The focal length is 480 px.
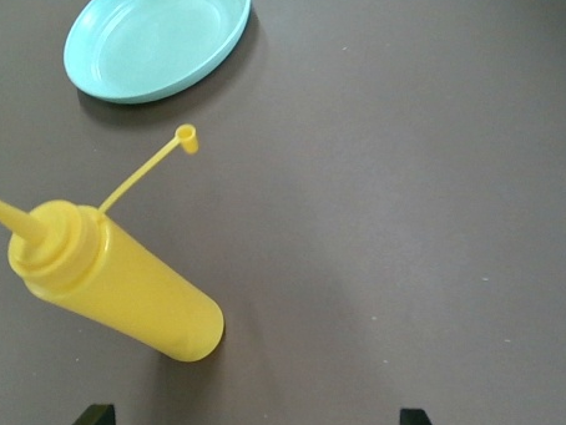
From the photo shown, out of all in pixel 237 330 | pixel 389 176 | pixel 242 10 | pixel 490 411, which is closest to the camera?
pixel 490 411

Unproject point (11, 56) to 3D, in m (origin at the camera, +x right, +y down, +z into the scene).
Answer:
(-0.312, -0.179, 0.570)

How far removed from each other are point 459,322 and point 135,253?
191 millimetres

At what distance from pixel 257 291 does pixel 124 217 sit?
0.465ft

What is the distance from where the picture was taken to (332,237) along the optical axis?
0.339 meters

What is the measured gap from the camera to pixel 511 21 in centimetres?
38.8

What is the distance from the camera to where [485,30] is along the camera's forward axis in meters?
0.391

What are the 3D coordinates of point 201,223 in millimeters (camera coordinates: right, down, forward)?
(-63, 9, 376)

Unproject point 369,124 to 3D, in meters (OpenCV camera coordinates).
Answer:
(0.067, -0.068, 0.377)

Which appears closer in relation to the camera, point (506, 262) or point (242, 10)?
point (506, 262)

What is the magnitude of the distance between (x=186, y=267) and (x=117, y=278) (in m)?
0.139

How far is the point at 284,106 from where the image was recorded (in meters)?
0.411

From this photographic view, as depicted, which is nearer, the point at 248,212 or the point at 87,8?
the point at 248,212

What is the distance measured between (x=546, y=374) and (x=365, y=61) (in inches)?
10.83

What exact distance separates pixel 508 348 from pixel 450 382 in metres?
0.039

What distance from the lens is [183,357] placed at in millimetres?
310

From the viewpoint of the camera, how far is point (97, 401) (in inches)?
12.89

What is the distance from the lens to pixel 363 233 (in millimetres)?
333

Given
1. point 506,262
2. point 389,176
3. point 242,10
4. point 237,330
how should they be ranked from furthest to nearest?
point 242,10 → point 389,176 → point 237,330 → point 506,262

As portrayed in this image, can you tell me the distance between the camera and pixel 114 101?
44.5 cm

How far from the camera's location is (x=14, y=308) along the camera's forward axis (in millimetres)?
389

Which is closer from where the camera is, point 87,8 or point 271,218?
point 271,218

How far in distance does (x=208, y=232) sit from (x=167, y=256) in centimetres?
3.6
